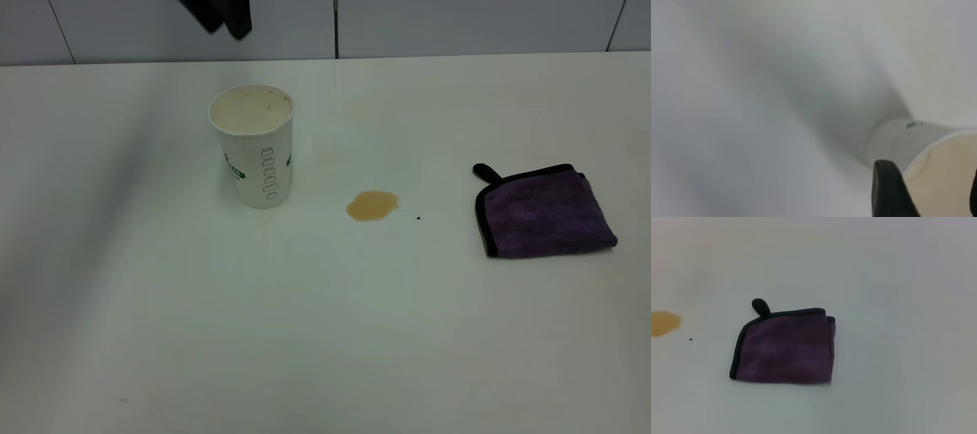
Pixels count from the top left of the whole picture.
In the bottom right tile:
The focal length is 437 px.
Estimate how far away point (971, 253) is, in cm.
69.5
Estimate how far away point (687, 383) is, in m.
0.56
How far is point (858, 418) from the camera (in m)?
0.53
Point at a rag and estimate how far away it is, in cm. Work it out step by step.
Pixel: (784, 347)
Edge pixels: (738, 338), (833, 353)
Size in the image = sqrt((833 - 738)^2 + (353 - 338)^2) = 96 px
Physical size: about 12.9 cm
Depth = focal length * physical size / size in the image = 437 * 12.9 / 96 = 58.7 cm
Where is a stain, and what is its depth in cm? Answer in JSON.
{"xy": [657, 323], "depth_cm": 61.0}
